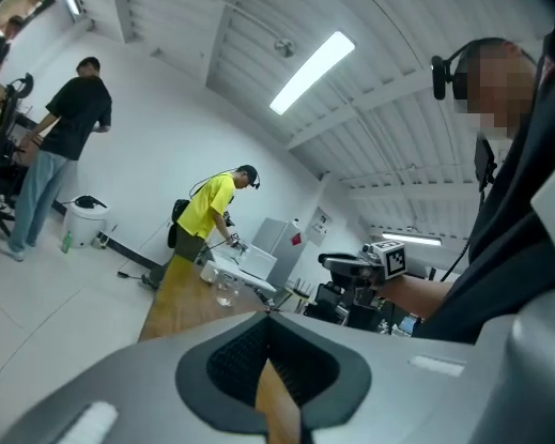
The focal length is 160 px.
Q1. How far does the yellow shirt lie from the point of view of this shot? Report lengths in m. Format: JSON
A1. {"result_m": 1.36}

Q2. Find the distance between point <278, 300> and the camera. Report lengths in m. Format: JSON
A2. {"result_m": 2.34}

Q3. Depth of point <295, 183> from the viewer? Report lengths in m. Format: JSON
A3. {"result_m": 2.83}

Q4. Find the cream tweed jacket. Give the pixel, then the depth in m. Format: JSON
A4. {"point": null, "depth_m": null}

